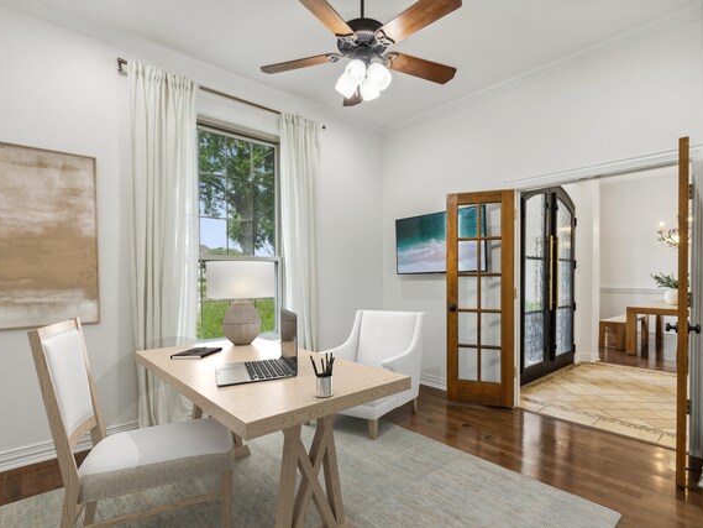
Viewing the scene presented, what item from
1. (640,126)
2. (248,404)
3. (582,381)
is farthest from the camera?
(582,381)

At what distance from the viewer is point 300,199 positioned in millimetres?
3828

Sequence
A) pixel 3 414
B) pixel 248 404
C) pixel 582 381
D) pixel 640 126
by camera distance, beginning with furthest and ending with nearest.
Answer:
pixel 582 381, pixel 640 126, pixel 3 414, pixel 248 404

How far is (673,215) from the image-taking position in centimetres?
662

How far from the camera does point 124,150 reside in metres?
2.88

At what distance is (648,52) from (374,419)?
332cm

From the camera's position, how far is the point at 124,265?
2861mm

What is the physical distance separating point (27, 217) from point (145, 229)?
2.24 feet

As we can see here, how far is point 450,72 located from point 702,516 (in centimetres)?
277

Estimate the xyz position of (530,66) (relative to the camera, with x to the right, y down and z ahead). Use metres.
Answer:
(1.54, -1.70, 3.38)

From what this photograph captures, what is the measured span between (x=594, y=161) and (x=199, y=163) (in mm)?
3280

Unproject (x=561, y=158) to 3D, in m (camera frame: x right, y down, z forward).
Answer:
(1.77, -0.88, 3.32)

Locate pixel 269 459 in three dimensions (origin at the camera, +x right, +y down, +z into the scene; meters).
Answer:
(-0.54, 1.29, 2.56)

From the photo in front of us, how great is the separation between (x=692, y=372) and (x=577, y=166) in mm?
1674

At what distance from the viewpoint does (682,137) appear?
2.42m

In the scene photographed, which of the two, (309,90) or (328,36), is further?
(309,90)

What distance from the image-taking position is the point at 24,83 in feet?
8.16

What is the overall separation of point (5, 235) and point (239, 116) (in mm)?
1993

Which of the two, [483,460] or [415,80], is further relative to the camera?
[415,80]

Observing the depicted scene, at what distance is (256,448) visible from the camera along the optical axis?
8.93 ft

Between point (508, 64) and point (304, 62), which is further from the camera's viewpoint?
point (508, 64)

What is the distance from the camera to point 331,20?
1.98 m

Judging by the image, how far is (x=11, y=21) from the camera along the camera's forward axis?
2.46 m
